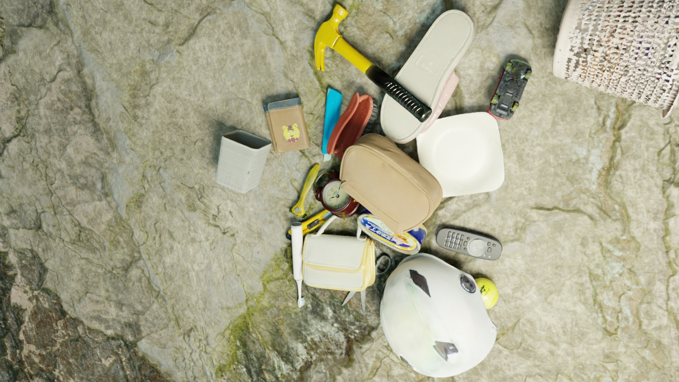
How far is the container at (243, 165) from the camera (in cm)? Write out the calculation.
Opposite edges: (248, 132), (229, 189)
Physical size across the line of sight ≈ 13.5 cm
Size in the image = √((248 - 229)² + (189 - 132)²) = 60 px
Focal length ≈ 490 px
Distance = focal length × physical size / size in the image = 490 × 13.5 / 60 = 110.2 cm
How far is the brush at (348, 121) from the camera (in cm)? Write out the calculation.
Opposite edges: (368, 94), (330, 154)
Physical size across the line of sight ≈ 14.7 cm
Size in the image = √((368 - 330)² + (154 - 94)²) = 71 px
Distance = focal length × physical size / size in the image = 490 × 14.7 / 71 = 101.5 cm
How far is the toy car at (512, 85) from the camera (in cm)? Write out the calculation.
Opposite edges: (522, 59), (497, 118)
Physical size across the line of sight ≈ 12.1 cm
Size in the image = √((522 - 497)² + (118 - 59)²) = 64 px
Distance = focal length × physical size / size in the image = 490 × 12.1 / 64 = 92.6 cm
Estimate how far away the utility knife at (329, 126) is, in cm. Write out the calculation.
Opposite edges: (335, 89), (325, 161)
Physical size across the line of sight ≈ 15.7 cm
Size in the image = √((335 - 325)² + (161 - 89)²) = 73 px
Distance = focal length × physical size / size in the image = 490 × 15.7 / 73 = 105.4 cm
